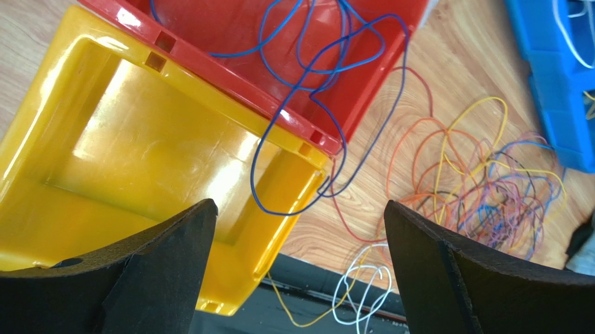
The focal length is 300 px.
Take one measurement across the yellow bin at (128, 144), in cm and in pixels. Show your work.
True span ~ 17.3 cm
Opposite edges: (11, 124), (275, 256)
Span in the image = sqrt((275 - 11)**2 + (256 - 124)**2) = 295 px
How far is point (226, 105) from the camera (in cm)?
15.2
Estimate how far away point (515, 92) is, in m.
0.354
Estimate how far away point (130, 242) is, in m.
0.090
